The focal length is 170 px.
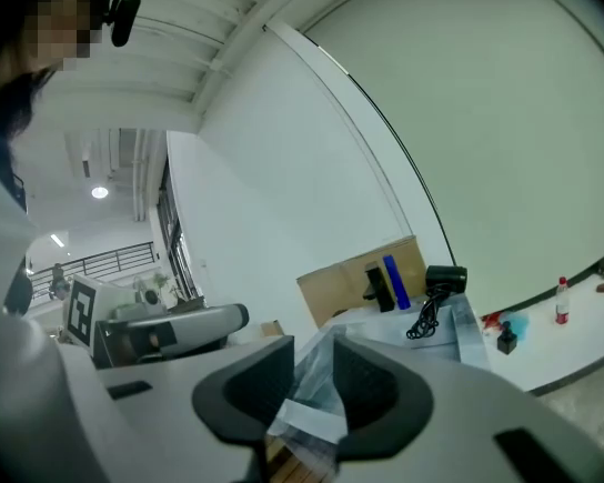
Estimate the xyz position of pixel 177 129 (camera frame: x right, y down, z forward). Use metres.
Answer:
(-1.172, -1.058, 1.227)

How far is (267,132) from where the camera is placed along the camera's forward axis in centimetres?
85.1

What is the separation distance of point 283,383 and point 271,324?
1.116 m

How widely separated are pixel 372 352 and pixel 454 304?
449mm

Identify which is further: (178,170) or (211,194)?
(178,170)

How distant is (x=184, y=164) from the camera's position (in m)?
1.714

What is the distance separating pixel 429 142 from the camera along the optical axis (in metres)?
0.538

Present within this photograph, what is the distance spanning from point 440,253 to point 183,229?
2.566m

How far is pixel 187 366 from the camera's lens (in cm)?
5.2

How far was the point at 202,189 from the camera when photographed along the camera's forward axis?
57.12 inches

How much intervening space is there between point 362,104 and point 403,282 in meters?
0.668

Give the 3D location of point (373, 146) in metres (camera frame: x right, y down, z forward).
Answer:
(0.245, -0.339, 0.518)

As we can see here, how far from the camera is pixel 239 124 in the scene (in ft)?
3.250

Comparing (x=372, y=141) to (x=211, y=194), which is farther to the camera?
(x=211, y=194)

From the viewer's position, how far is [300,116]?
2.329ft

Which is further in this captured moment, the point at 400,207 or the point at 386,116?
the point at 386,116

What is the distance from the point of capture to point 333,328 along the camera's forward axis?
22.07 inches

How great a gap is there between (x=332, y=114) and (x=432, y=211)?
554mm

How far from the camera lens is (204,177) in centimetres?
139.1

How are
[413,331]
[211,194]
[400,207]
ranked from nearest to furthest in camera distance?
[413,331]
[400,207]
[211,194]

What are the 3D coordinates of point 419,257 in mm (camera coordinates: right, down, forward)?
(386, 47, 477)

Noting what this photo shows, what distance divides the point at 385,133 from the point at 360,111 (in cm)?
13.8

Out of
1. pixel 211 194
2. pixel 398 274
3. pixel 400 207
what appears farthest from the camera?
pixel 211 194
